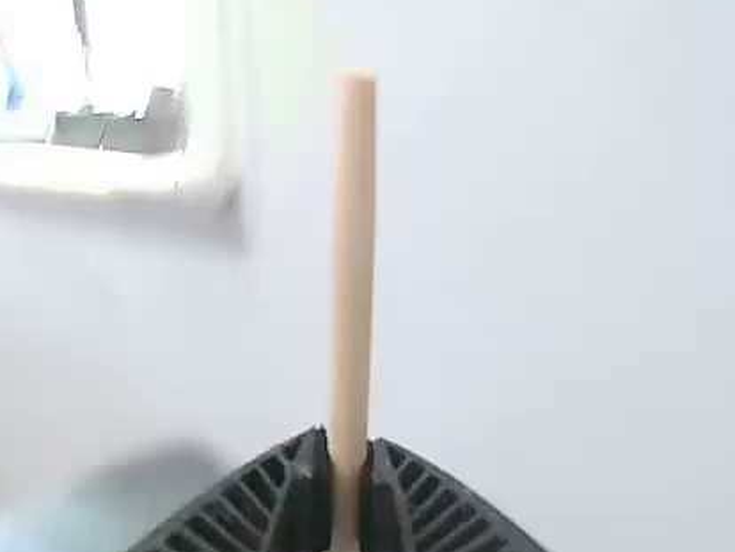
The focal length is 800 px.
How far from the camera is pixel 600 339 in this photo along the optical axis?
1.728 feet

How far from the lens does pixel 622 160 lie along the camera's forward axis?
0.492 meters

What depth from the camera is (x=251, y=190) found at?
721 mm

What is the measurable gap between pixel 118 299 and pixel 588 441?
22.36 inches

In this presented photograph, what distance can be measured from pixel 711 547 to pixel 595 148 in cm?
26.7

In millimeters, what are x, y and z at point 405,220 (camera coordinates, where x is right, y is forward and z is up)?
(29, 614, 42)

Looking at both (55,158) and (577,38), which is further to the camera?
(55,158)

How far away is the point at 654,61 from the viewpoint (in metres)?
0.467

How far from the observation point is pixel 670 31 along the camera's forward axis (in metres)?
0.457

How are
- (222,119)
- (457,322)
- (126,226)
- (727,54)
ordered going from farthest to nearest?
(126,226), (222,119), (457,322), (727,54)

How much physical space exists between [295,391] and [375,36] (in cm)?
32.7

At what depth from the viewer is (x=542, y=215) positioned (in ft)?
1.759

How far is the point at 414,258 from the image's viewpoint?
617 mm

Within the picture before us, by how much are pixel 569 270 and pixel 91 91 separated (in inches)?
23.90

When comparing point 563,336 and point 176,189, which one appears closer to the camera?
point 563,336

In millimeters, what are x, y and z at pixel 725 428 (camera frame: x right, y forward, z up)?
(220, 483, -94)

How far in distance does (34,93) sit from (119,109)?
18.4 centimetres

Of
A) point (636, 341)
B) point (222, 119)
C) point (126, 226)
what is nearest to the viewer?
point (636, 341)

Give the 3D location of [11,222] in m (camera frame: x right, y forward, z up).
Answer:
(-0.447, 1.034, 0.067)

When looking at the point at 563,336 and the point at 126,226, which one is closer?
the point at 563,336

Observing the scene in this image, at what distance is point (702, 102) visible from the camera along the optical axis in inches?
17.83

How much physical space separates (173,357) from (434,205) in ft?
1.298

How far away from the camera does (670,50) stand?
459 millimetres
